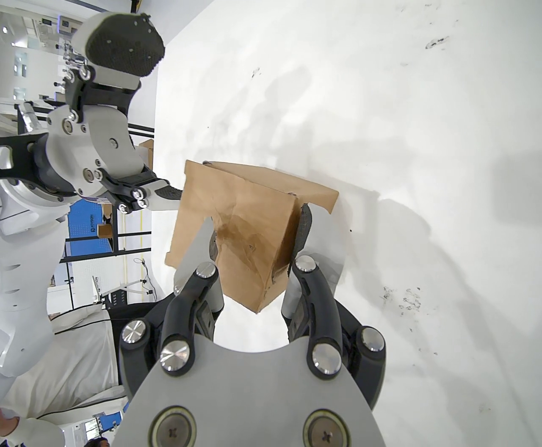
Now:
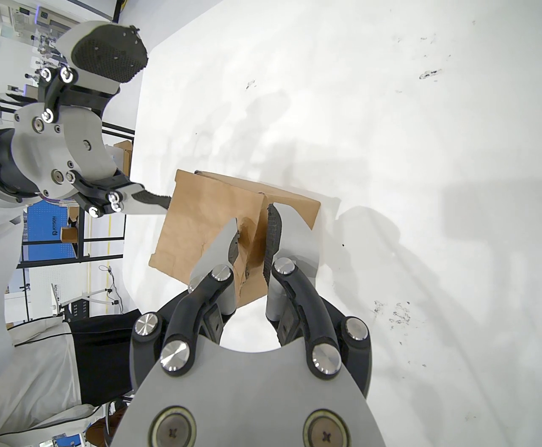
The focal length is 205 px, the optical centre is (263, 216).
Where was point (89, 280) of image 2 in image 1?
[126, 272]
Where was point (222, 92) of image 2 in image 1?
[235, 81]
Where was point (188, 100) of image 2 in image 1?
[204, 92]
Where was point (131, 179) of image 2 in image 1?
[157, 175]
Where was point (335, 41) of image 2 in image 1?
[345, 15]
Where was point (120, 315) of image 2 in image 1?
[152, 303]
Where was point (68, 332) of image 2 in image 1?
[107, 318]
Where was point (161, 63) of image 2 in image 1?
[177, 59]
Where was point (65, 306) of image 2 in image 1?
[105, 296]
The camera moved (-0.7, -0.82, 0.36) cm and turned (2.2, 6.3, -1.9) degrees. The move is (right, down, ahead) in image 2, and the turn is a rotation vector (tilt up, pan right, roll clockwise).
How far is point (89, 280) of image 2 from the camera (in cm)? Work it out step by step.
In image 1: (126, 272)
Lens distortion: small
With the camera's turn undone = (126, 272) rotated by (-2.2, -6.3, 1.9) degrees = (87, 280)
Parallax in x = 87 − 89 = -2 px, too small to triangulate
Depth ≈ 276.2 cm
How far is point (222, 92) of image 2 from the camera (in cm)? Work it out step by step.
In image 1: (235, 81)
Lens distortion: small
With the camera's turn undone = (235, 81) rotated by (-2.2, -6.3, 1.9) degrees = (217, 88)
Parallax in x = 217 − 222 = -5 px, too small to triangulate
Depth ≈ 26.9 cm
